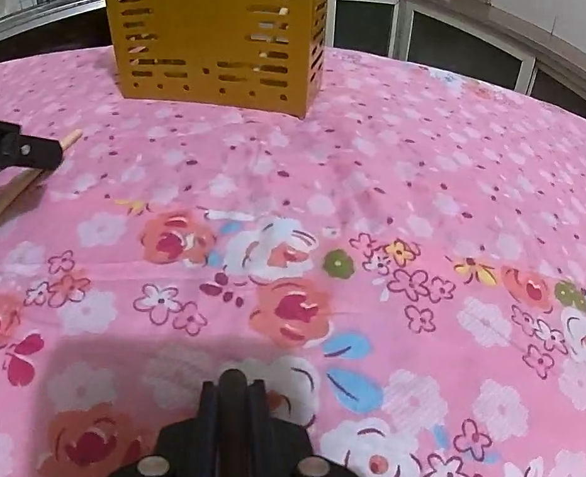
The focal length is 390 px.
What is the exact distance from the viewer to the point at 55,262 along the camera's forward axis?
0.154 metres

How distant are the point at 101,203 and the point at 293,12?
165 mm

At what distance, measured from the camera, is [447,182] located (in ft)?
0.720

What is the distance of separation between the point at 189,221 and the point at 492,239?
0.156 m

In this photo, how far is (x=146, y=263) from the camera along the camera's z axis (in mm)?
158

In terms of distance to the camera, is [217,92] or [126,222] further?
[217,92]

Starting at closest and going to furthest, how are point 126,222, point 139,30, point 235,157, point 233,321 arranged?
point 233,321
point 126,222
point 235,157
point 139,30

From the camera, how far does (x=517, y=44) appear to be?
815 mm

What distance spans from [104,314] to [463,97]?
1.151 feet

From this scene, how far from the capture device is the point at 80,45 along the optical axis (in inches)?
34.91

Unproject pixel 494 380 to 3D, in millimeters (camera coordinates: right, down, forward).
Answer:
(82, 52, 131)

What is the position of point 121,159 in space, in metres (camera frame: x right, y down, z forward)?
(-0.100, -0.050, 0.213)

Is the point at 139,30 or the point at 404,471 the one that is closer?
the point at 404,471

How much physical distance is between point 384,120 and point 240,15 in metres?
0.122

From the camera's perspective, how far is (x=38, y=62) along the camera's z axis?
0.379 m

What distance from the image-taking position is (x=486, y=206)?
0.684 ft

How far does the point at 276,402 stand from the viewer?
0.394ft

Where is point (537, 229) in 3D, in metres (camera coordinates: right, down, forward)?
(0.150, -0.011, 0.202)

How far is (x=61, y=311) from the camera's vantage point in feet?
0.446

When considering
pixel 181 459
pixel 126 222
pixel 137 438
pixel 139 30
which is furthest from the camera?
pixel 139 30

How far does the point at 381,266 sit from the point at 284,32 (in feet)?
0.535

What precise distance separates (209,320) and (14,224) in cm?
12.8

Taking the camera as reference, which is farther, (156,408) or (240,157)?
(240,157)
